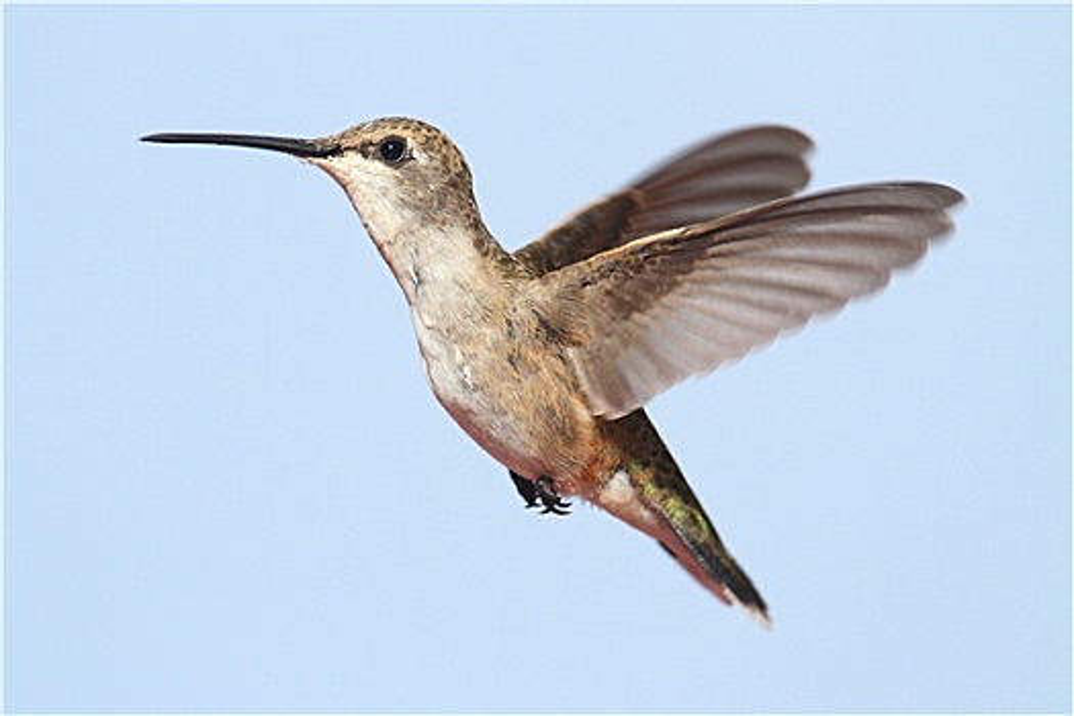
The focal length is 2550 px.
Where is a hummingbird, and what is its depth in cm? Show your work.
Pixel: (614, 301)
Opposite edges: (148, 136), (952, 228)
Span in pixels = √((952 - 148)² + (228 - 136)²) = 809 px
True span ≈ 8.2 cm
Depth = focal length × true span / span in pixels = 2550 × 8.2 / 809 = 25.8 cm
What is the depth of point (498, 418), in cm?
25.7
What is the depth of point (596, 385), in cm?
26.2
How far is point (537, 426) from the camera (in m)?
0.259
